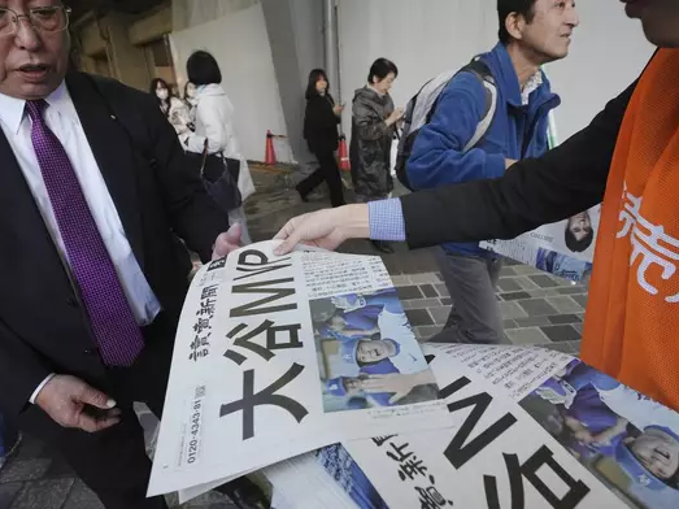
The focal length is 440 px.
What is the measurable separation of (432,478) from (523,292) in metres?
3.05

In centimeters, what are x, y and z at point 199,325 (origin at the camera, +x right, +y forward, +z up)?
(-25, 78, -13)

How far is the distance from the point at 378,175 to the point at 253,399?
12.9 feet

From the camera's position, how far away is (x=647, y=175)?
0.67 metres

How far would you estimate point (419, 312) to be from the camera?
3.05 m

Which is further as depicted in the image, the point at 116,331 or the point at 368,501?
the point at 116,331

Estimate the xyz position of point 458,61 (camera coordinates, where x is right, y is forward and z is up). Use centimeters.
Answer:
(127, 470, 205)

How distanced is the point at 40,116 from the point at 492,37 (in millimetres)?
4092

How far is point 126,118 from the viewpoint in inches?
48.2

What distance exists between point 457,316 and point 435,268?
1.63m

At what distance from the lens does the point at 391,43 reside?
19.4 ft

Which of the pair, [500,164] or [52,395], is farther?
[500,164]

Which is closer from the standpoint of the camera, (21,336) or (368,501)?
(368,501)

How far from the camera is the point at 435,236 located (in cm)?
97

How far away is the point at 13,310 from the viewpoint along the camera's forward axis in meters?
1.09

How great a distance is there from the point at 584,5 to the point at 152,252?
360 centimetres

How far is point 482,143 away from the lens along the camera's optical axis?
5.65 ft

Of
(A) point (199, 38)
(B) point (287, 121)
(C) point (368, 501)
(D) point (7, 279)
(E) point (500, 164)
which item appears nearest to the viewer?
(C) point (368, 501)

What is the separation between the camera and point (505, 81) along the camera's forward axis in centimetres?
169

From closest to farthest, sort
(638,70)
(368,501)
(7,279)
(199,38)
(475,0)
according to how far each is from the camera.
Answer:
(368,501), (7,279), (638,70), (475,0), (199,38)

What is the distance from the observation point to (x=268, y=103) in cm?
880

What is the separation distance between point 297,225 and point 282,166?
26.4 ft

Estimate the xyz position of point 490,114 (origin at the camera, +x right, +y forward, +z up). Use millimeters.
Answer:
(571, 1685, 530)
